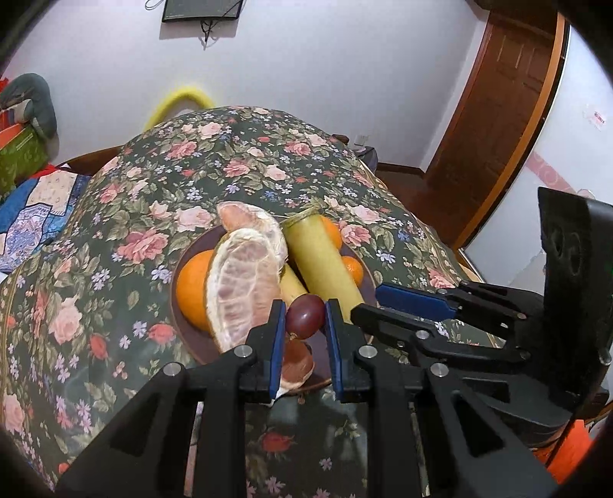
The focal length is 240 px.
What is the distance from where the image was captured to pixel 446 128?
5.659 ft

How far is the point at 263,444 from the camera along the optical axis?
0.398ft

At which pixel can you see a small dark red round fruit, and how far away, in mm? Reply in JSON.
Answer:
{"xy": [304, 313], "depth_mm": 112}

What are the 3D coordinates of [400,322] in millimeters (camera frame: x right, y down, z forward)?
(51, 41, 117)

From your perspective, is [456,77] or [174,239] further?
[456,77]

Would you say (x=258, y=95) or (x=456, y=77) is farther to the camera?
(x=456, y=77)

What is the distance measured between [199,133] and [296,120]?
26.9 cm

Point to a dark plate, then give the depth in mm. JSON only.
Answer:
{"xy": [191, 340], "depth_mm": 157}

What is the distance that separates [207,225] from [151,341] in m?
0.16

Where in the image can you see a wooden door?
[494,126]

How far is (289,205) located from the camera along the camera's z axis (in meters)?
0.34

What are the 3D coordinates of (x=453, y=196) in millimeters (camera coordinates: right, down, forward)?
(1336, -464, 1817)

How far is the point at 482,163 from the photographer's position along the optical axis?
1.47 m

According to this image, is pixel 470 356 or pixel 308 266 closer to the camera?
pixel 470 356

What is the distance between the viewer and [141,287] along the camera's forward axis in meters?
0.18

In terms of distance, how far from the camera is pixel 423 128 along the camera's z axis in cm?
177.6

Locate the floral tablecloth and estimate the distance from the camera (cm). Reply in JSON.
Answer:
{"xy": [238, 164], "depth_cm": 38.1}

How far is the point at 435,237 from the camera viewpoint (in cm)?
38.9

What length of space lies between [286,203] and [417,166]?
2271 mm

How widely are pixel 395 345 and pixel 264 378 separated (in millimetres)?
74

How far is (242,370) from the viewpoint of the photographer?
0.07 meters
